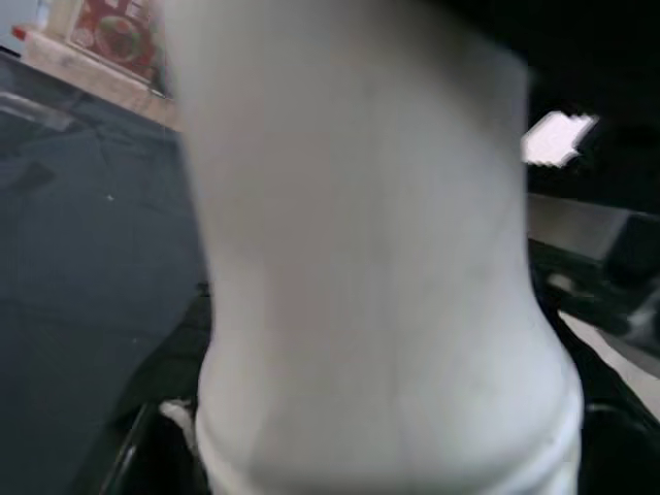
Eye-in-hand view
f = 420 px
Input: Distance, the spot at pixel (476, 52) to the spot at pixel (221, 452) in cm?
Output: 6.7cm
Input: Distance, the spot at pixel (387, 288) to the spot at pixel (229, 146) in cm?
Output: 3.2cm
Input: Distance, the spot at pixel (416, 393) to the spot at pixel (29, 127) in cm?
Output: 59.2cm
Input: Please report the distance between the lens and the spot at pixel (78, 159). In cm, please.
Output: 48.0cm
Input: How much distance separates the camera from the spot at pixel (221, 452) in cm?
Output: 6.1cm
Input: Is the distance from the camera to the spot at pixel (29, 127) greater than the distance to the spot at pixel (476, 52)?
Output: yep
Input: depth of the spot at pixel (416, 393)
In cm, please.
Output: 6.1cm
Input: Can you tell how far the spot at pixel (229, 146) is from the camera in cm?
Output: 6.3cm
